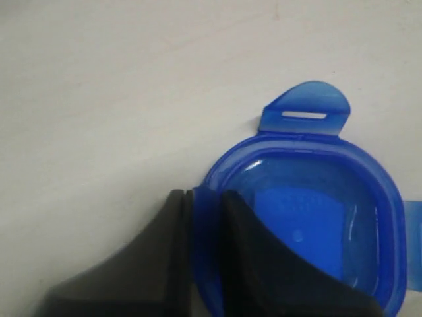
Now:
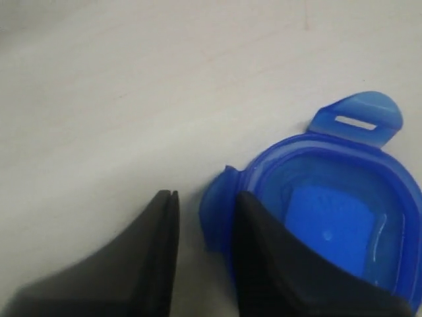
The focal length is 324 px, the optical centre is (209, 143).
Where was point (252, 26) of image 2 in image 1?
[216, 18]
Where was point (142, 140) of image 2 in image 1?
[96, 136]
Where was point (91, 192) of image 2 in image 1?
[41, 189]
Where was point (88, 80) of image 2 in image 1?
[42, 73]
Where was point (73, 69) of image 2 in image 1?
[27, 61]
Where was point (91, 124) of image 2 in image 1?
[43, 118]
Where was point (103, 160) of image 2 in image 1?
[54, 155]
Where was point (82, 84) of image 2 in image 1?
[35, 76]
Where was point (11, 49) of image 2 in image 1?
out of view
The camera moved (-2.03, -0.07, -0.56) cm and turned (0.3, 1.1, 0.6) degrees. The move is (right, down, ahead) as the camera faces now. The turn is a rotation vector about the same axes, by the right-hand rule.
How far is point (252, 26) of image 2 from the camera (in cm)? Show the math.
Same point in image 1: (216, 18)
Lens distortion: small
Corrected for the turn = (216, 18) rotated by (-0.3, -1.1, -0.6) degrees = (208, 20)
Disparity in x = 208 − 252 = -44 px
Pixels from centre = 208 − 209 = -1 px
Depth = (focal length × move right − pixels from centre × move ahead) ÷ disparity = (324 × (-2.03) − (-1) × (-0.56)) ÷ (-44) = (-657.72 − 0.56) ÷ (-44) = -658.28 ÷ (-44) = 15.0 cm
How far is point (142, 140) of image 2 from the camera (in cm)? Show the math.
Same point in image 1: (96, 136)
Lens distortion: small
Corrected for the turn = (96, 136) rotated by (-0.3, -1.1, -0.6) degrees = (89, 139)
Disparity in x = 89 − 142 = -53 px
Pixels from centre = 89 − 209 = -120 px
Depth = (focal length × move right − pixels from centre × move ahead) ÷ disparity = (324 × (-2.03) − (-120) × (-0.56)) ÷ (-53) = (-657.72 − 67.2) ÷ (-53) = -724.92 ÷ (-53) = 13.7 cm
